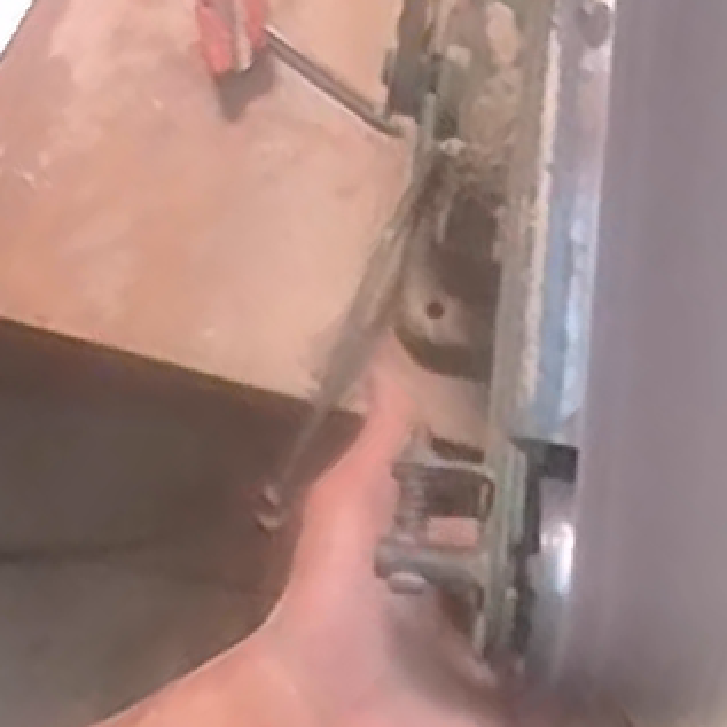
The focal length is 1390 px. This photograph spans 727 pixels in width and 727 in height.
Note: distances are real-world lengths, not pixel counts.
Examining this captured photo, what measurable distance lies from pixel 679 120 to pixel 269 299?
30.1 centimetres

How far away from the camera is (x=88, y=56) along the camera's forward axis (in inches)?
26.88

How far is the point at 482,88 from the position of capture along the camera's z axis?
49.9cm

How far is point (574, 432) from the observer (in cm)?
38.2

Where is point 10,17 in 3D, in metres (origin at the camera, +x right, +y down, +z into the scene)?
(-0.179, -0.175, 0.685)

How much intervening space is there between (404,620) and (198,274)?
0.911ft

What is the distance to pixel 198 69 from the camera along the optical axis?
26.99 inches

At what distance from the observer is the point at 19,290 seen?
655 millimetres

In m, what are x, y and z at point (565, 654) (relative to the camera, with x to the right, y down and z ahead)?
(0.053, 0.076, 0.379)

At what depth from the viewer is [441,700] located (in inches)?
17.28

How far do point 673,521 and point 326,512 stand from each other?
11.9 cm

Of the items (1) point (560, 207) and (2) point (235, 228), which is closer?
(1) point (560, 207)

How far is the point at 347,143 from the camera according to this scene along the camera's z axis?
0.68m

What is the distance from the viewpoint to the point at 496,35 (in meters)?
0.50

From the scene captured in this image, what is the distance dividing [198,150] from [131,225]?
0.166 ft

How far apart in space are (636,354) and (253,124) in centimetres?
34.1

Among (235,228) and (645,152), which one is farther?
(235,228)

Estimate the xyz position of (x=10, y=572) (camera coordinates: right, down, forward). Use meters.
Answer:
(-0.330, 0.195, 1.306)

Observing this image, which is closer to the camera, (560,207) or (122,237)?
(560,207)

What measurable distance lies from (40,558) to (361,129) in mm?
763

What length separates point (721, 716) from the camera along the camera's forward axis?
1.235 ft
